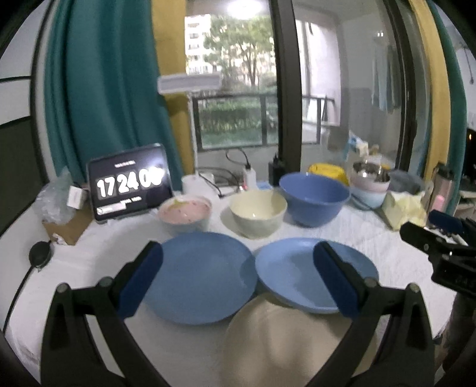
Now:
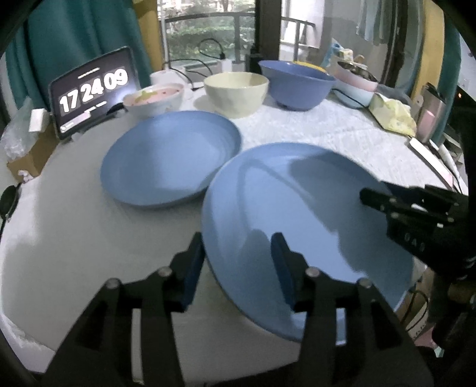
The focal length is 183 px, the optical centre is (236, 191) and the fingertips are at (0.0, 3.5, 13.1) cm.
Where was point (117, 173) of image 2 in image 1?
[155, 286]
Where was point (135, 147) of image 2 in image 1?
[170, 264]
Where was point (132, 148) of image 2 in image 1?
[168, 264]
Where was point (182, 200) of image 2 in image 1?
[211, 323]
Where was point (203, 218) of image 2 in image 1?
[227, 354]
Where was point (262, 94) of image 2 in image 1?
[281, 216]
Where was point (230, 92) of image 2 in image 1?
[252, 222]
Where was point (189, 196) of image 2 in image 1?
[217, 321]
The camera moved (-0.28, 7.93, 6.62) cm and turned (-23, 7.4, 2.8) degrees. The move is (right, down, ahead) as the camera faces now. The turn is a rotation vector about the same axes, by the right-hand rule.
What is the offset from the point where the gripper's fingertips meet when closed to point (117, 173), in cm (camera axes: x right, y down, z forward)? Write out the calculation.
Match in image 1: (155, 286)
Lens distortion: too large to triangulate
Depth by eye ≈ 20.5 cm
Right of the camera ≈ -15.9 cm
Down from the camera ≈ -2.5 cm
Offset = (right, down, depth) - fingertips = (-15.9, -2.5, 20.5) - (0.0, 3.5, 13.1) = (-15.9, -6.0, 7.4) cm
Would closing now pinch that exact spot? no
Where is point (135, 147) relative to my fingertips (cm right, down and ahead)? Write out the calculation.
Match in image 1: (170, 264)
Lens distortion: too large to triangulate
Depth by eye ≈ 24.0 cm
Right of the camera ≈ -15.1 cm
Down from the camera ≈ -6.7 cm
Offset = (right, down, depth) - fingertips = (-15.1, -6.7, 24.0) - (0.0, 3.5, 13.1) = (-15.1, -10.2, 10.9) cm
Would closing now pinch that exact spot? no
